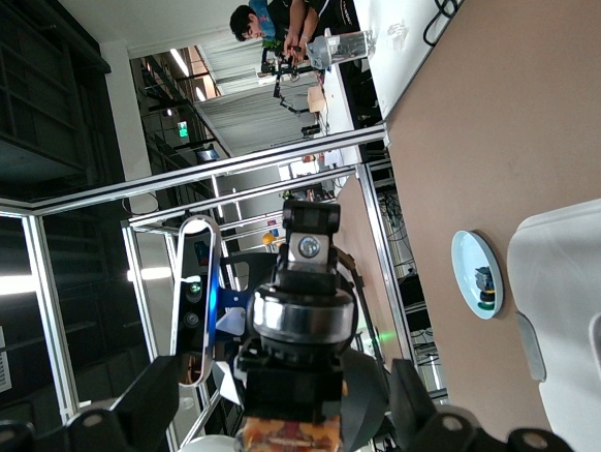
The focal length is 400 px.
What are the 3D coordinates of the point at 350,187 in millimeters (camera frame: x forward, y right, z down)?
(2296, 289, -220)

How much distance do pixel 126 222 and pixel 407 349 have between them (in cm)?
152.2

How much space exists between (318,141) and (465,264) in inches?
26.51

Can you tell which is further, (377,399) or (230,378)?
(377,399)

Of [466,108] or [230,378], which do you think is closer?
[230,378]

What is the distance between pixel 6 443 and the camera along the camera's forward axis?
0.329 feet

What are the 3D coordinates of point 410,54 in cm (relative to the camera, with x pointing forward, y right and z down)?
(91.4, 25.5, -39.8)

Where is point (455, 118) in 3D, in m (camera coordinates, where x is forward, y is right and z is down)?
(0.761, 0.301, -0.208)

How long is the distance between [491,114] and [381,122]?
66.9cm

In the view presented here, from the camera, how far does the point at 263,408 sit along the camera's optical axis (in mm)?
184

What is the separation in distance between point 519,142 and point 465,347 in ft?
2.011

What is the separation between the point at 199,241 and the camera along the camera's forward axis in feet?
0.907

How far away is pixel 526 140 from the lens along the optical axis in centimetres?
55.8

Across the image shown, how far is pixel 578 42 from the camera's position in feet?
1.393

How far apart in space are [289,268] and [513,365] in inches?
29.00

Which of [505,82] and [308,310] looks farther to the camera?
[505,82]

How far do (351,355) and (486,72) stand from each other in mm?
521

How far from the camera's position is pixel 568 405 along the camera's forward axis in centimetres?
33.2

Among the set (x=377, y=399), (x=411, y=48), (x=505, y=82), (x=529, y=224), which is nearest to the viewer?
(x=377, y=399)

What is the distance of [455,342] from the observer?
1064 mm

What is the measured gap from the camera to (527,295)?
1.166ft

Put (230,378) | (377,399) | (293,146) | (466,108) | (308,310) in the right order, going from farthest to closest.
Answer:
(293,146) → (466,108) → (377,399) → (230,378) → (308,310)

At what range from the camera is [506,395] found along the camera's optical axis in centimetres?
81.6
